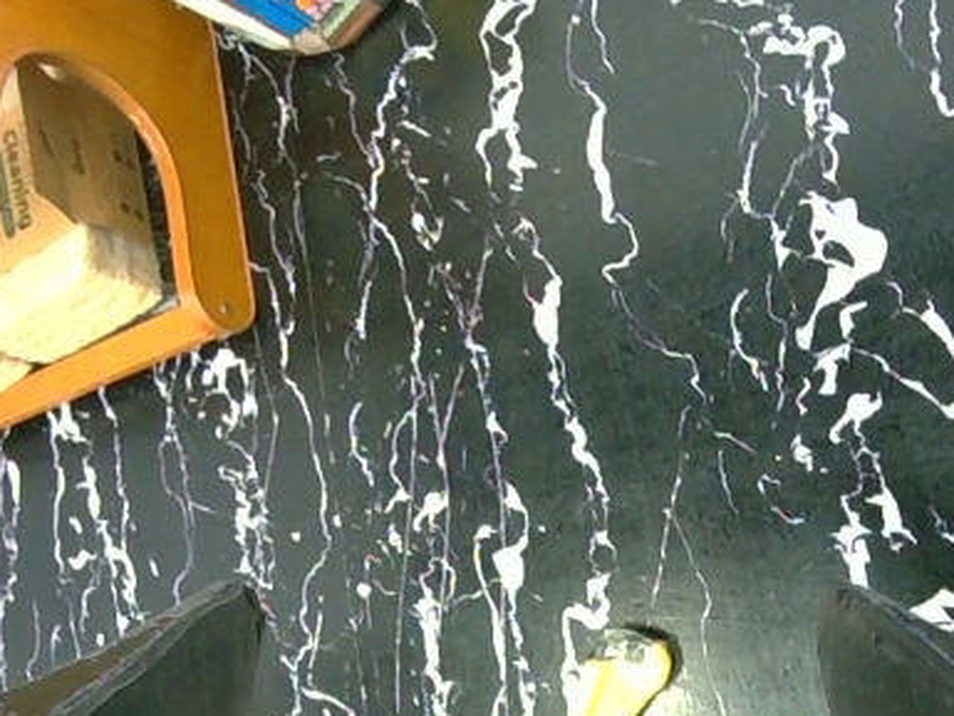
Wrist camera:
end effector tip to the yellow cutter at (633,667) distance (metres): 0.239
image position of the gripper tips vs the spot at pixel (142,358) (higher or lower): lower
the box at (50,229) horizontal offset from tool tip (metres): 0.237 left
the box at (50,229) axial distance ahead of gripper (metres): 0.309
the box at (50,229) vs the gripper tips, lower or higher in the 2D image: higher
